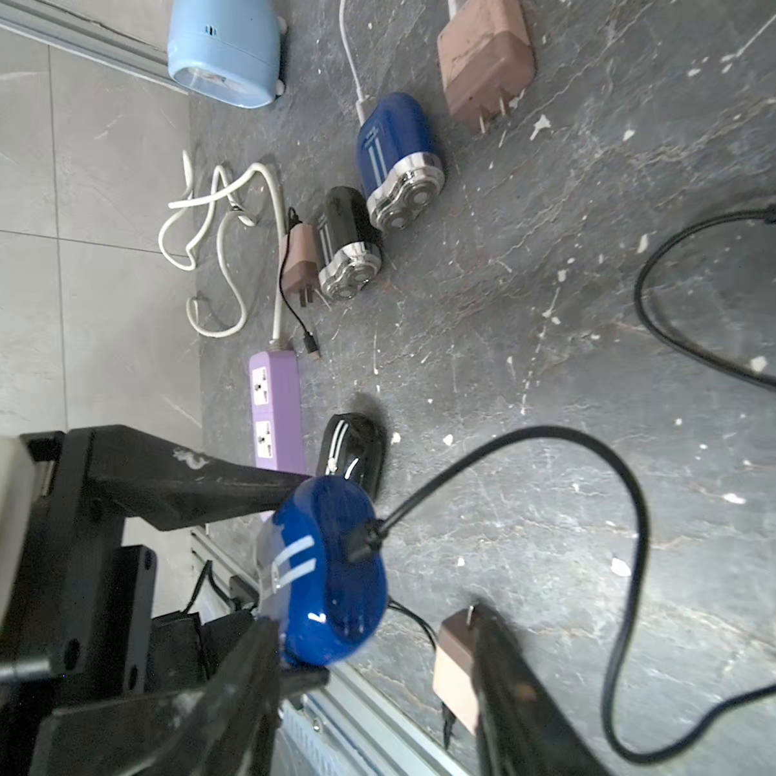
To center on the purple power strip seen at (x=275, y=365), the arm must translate left.
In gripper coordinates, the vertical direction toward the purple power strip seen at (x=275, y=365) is down.
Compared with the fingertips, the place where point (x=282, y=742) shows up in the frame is lower.
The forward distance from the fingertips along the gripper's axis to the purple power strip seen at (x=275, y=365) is 32 cm.
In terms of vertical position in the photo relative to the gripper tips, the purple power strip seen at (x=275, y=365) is further up.
